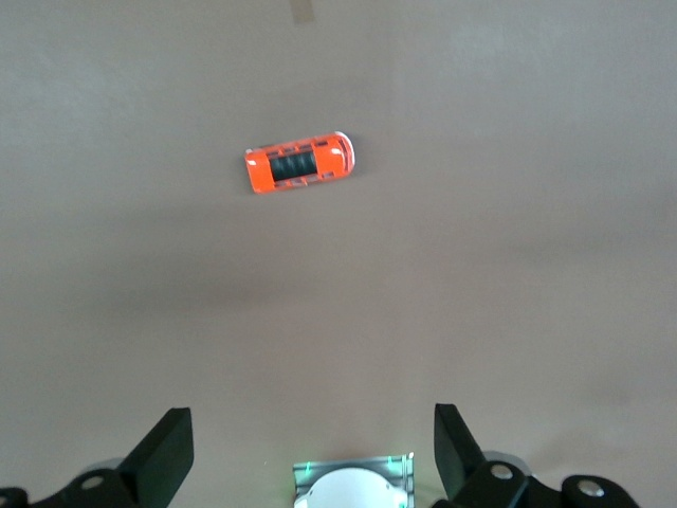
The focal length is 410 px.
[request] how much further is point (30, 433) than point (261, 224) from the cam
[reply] approximately 9.9 cm
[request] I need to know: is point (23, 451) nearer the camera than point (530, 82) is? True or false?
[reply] false
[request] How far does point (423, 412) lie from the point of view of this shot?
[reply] approximately 63.2 cm
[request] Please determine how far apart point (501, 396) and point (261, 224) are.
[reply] approximately 44.3 cm
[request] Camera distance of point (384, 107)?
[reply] approximately 48.2 cm
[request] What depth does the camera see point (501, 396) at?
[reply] approximately 62.6 cm
